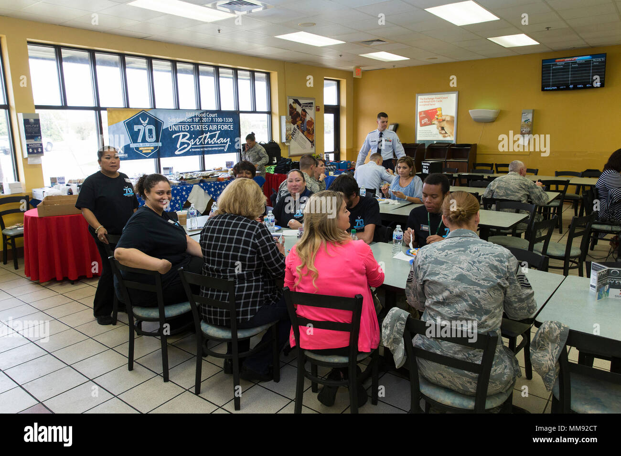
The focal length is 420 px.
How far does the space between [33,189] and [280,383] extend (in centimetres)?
545

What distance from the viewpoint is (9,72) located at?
593cm

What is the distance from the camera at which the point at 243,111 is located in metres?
9.58

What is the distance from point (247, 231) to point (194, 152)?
653 cm

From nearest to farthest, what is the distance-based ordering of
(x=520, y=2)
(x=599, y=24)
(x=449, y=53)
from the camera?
(x=520, y=2)
(x=599, y=24)
(x=449, y=53)

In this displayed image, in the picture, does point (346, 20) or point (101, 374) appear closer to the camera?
point (101, 374)

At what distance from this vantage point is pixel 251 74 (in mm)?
9688

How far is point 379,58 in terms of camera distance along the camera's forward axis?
10.0 meters

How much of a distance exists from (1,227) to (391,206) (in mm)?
5305

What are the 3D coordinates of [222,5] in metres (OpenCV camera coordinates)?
(-1.17, -2.95, 5.52)

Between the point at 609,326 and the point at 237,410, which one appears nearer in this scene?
the point at 609,326

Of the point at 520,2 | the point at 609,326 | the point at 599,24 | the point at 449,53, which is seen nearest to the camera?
the point at 609,326

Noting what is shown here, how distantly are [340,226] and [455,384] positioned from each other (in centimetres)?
101

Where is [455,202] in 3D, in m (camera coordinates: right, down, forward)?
(0.72, -0.13, 2.08)

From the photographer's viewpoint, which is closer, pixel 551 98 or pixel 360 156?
pixel 360 156

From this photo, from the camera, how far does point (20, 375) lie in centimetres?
306

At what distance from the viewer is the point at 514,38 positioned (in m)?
8.14

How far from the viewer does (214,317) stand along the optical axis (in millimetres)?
2670

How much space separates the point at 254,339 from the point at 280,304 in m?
1.01

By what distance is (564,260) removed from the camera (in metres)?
4.10

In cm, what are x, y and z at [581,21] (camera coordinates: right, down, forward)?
(434, -332, 668)

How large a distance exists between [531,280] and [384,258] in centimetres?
96

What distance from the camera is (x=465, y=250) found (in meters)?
1.92
